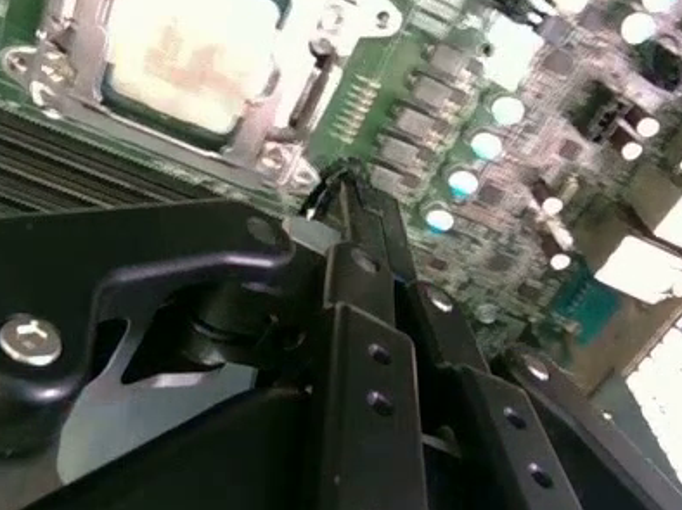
> What's the range from the camera to the surface at (262, 215)?
12.0 centimeters
> depth of the surface at (92, 73)
19.8 centimeters
> What depth would a depth sensor at the camera report for the surface at (407, 175)?
22.4 centimeters
> Give the 3D distance separating the surface at (350, 180) and the surface at (92, 73).
9.0 centimeters
> please estimate depth for the surface at (128, 168)
21.8 centimeters
> Find the difference in distance from the camera, the surface at (2, 135) versus the surface at (291, 431).
12.7 centimeters
